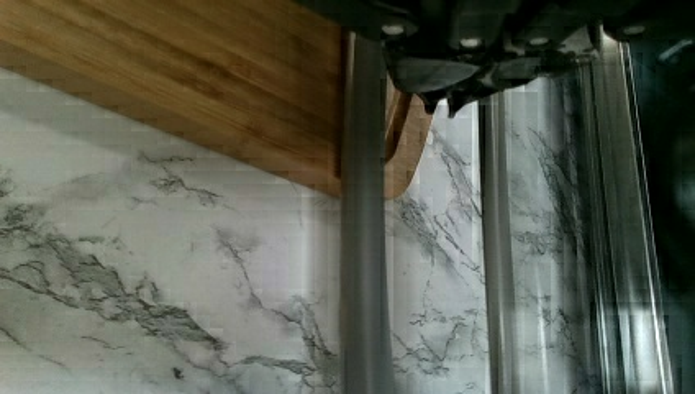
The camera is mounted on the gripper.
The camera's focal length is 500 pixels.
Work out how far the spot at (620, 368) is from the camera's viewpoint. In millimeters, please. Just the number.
289

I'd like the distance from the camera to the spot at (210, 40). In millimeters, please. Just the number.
190

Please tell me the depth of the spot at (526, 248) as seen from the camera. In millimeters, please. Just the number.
300

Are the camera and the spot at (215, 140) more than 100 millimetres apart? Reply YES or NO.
YES

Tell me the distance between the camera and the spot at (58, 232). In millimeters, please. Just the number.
164

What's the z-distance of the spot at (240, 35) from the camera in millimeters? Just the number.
198

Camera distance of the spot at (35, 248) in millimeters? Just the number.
159

